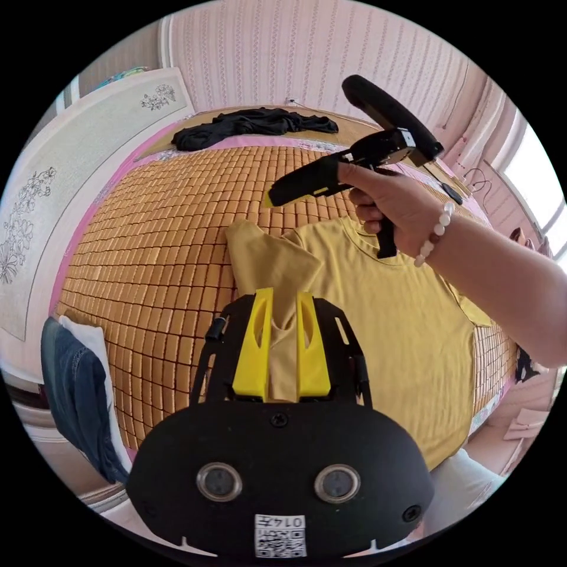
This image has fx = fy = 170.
Quick one: depth of the sleeve at (266, 260)?
(A) 163 mm
(B) 67 mm
(C) 104 mm
(D) 254 mm
D

So how far away from us is the bamboo-tile mat at (177, 236) in this picture?
(A) 520 mm
(B) 269 mm
B

Please report the distance between the lens and the yellow short-sleeve T-shirt at (378, 331).
(A) 546 mm
(B) 353 mm
(C) 228 mm
C

is the spot at (185, 188) further away than 200 mm from cam
(A) Yes
(B) No
A

Is the spot at (398, 291) or is the spot at (182, 155) the farther one from the camera?
(A) the spot at (398, 291)
(B) the spot at (182, 155)
B

Estimate the camera's range to the spot at (356, 326).
(A) 228 mm
(B) 346 mm
A

How far away does the spot at (326, 385) sit from the point where this was shot?
(A) 31 mm
(B) 62 mm
B

Check: the spot at (226, 228) nearer than 200 mm to camera?
(A) Yes
(B) No
B

